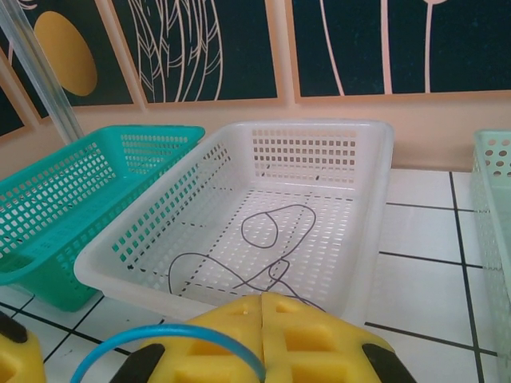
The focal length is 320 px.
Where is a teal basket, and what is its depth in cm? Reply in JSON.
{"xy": [57, 203], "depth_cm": 54.3}
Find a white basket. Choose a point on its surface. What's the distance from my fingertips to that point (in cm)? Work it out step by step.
Where the fingertips would meet: at (262, 311), depth ≈ 9.3 cm
White basket: at (274, 203), depth ≈ 49.0 cm
Ahead = object depth - fingertip depth = 49.0 - 9.3 = 39.7 cm
Right of the fingertips ≈ 2.7 cm
Down from the fingertips ≈ -2.0 cm
Total distance = √(ahead² + right² + down²) = √(39.7² + 2.7² + (-2.0)²) = 39.8 cm
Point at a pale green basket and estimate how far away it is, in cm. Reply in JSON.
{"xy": [492, 155], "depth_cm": 40.8}
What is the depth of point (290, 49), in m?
0.516
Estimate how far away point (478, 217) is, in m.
0.366
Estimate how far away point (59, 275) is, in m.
0.334
